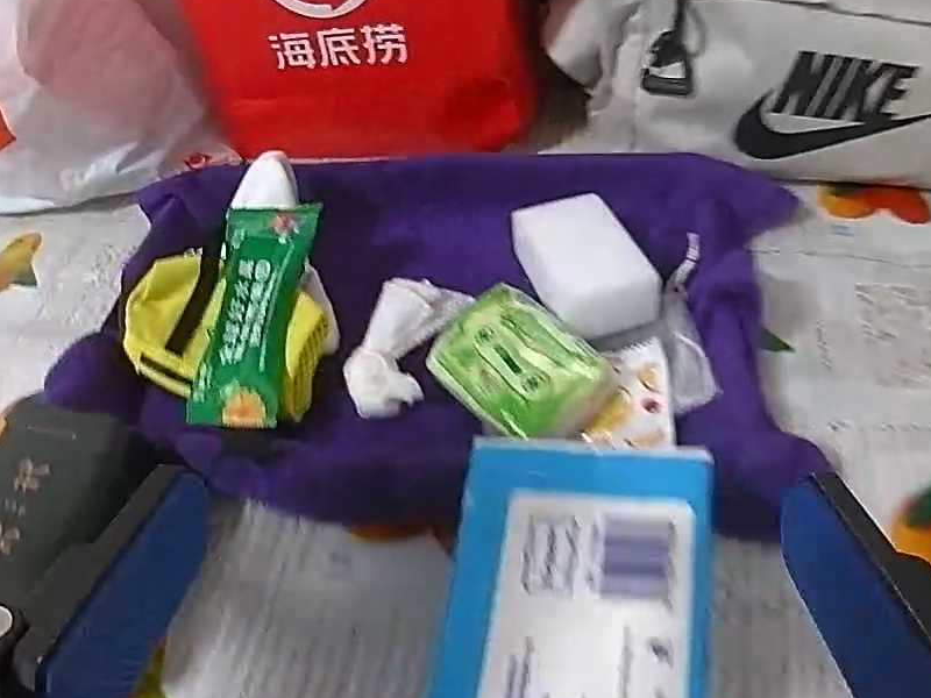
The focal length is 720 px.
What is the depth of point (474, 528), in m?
0.238
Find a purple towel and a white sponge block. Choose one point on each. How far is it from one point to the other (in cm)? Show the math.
Purple towel: pixel (426, 220), depth ≈ 44.1 cm
White sponge block: pixel (575, 251), depth ≈ 35.1 cm
Gap in the image plane ≈ 8.5 cm
Depth gap = 44.1 - 35.1 = 9.0 cm
Total distance = √(gap in the image plane² + depth gap²) = √(8.5² + 9.0²) = 12.4 cm
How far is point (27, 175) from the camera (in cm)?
44.9
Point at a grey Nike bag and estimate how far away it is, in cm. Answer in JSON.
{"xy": [788, 36], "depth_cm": 38.1}
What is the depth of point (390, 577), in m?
0.286
